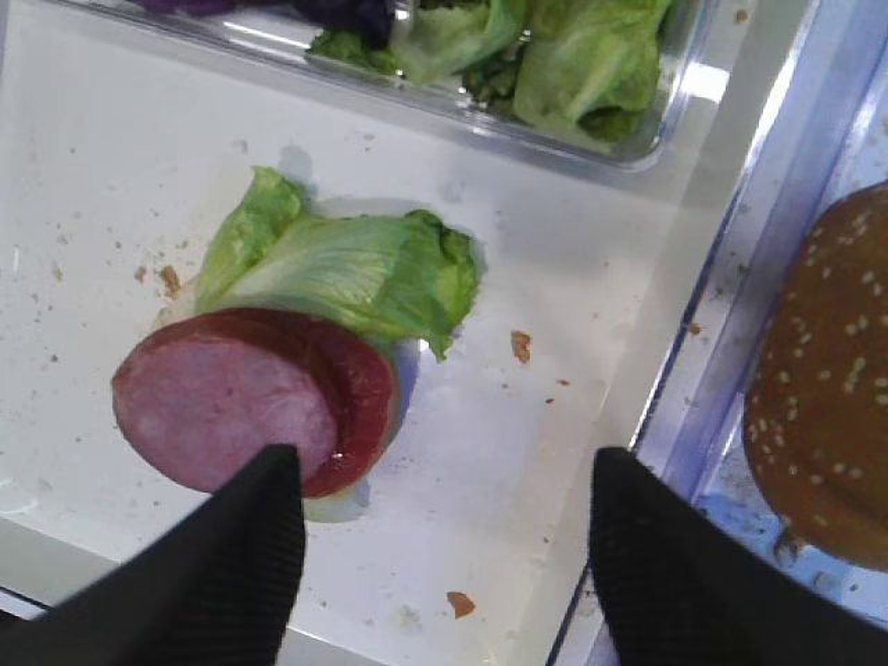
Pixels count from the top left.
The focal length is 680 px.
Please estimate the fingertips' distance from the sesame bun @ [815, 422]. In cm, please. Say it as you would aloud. Eight centimetres
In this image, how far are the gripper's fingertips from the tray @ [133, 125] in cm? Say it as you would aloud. Eighteen centimetres
